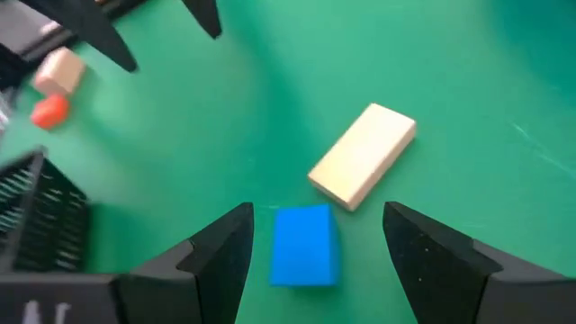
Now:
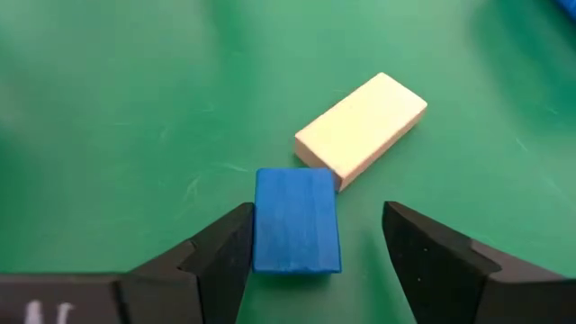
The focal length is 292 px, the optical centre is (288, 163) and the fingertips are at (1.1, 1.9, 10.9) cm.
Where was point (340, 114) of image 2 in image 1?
[341, 149]
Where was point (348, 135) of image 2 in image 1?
[348, 165]
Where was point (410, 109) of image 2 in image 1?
[400, 130]
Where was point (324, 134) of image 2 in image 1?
[329, 169]
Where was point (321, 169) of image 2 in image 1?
[321, 204]
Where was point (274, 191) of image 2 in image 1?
[287, 226]
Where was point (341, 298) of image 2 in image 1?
[359, 300]
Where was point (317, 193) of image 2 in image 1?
[317, 224]
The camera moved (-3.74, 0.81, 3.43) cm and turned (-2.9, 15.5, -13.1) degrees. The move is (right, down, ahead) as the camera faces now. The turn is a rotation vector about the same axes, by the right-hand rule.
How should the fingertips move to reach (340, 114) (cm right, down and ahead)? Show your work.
Match in image 1: (341, 149)
Lens distortion: small
With the camera's turn undone = (341, 149) rotated by (2.9, -15.5, 13.1) degrees = (266, 138)
Shift in x = 266 - 340 = -74 px
Pixels from centre = 266 - 288 = -22 px
Depth = (focal length * move right - pixels from centre * move ahead) / shift = (292 * (-3.74) - (-22) * 3.43) / (-74) = (-1092.08 - (-75.46)) / (-74) = -1016.62 / (-74) = 13.7 cm
Right of the camera = (x - centre x) * depth / focal length = (340 - 288) * 13.7 / 292 = 2.4 cm
Down from the camera = (y - centre y) * depth / focal length = (114 - 163) * 13.7 / 292 = -2.3 cm
From the fingertips = (right, down, depth) - fingertips = (2.4, -2.3, 13.7) - (1.1, 1.9, 10.9) = (1.3, -4.2, 2.8) cm
Would the fingertips close on that exact spot? no
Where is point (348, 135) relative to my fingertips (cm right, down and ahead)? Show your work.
Match in image 1: (348, 165)
Lens distortion: small
With the camera's turn undone = (348, 165) rotated by (2.9, -15.5, 13.1) degrees = (269, 155)
Shift in x = 269 - 348 = -79 px
Pixels from centre = 269 - 288 = -19 px
Depth = (focal length * move right - pixels from centre * move ahead) / shift = (292 * (-3.74) - (-19) * 3.43) / (-79) = (-1092.08 - (-65.17)) / (-79) = -1026.91 / (-79) = 13.0 cm
Right of the camera = (x - centre x) * depth / focal length = (348 - 288) * 13.0 / 292 = 2.7 cm
Down from the camera = (y - centre y) * depth / focal length = (135 - 163) * 13.0 / 292 = -1.2 cm
From the fingertips = (right, down, depth) - fingertips = (2.7, -1.2, 13.0) - (1.1, 1.9, 10.9) = (1.6, -3.1, 2.1) cm
Would the fingertips close on that exact spot? no
